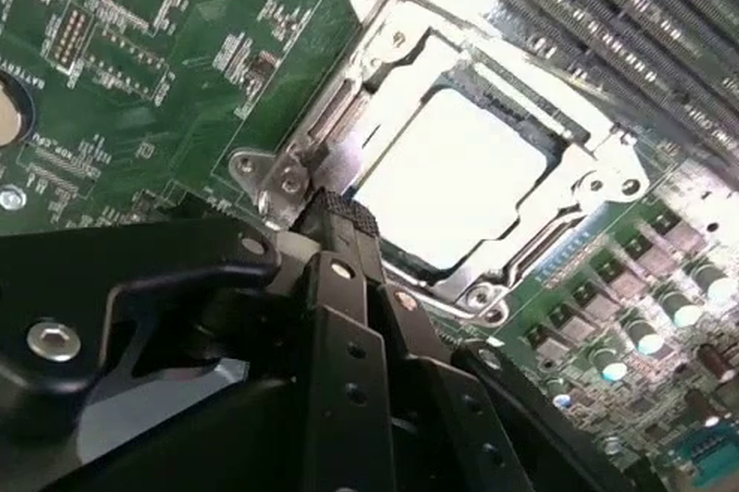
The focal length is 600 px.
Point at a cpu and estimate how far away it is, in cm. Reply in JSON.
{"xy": [455, 174], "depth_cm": 16.0}
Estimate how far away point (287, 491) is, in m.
0.068
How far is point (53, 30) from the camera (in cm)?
15.0
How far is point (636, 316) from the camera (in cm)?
19.6
